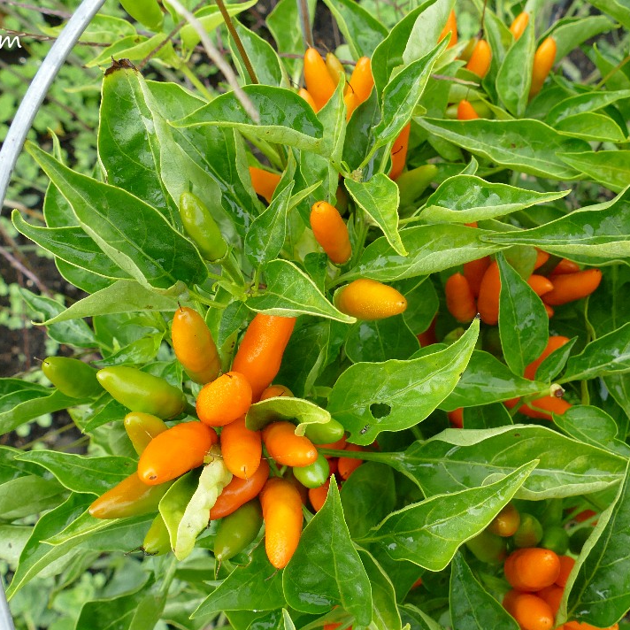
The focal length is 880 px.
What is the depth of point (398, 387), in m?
0.242
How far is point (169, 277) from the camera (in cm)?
24.1
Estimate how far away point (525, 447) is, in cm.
26.5
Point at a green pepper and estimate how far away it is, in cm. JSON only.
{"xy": [142, 391], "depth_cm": 24.1}
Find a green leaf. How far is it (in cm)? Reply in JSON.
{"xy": [512, 453], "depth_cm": 26.6}
